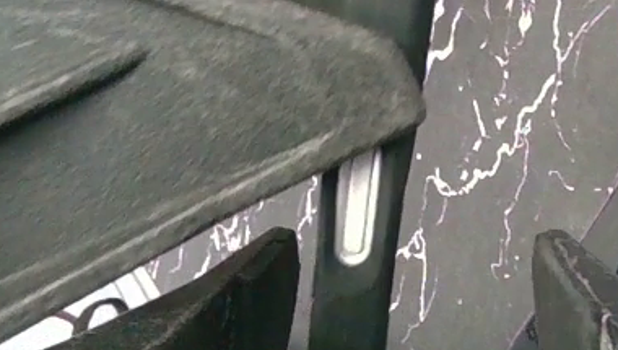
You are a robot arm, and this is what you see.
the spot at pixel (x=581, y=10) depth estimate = 25.1 cm.
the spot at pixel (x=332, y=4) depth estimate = 10.3 cm.
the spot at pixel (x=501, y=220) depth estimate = 27.9 cm.
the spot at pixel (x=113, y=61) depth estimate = 8.9 cm.
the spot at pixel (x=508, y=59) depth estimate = 28.2 cm.
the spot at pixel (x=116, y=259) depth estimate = 9.5 cm.
